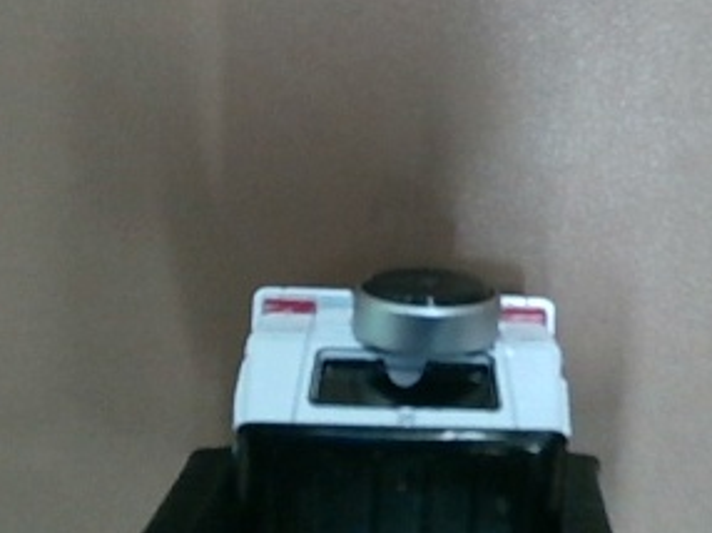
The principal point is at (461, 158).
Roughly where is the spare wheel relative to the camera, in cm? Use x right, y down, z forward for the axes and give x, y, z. -0.5, 2.1, 13.8
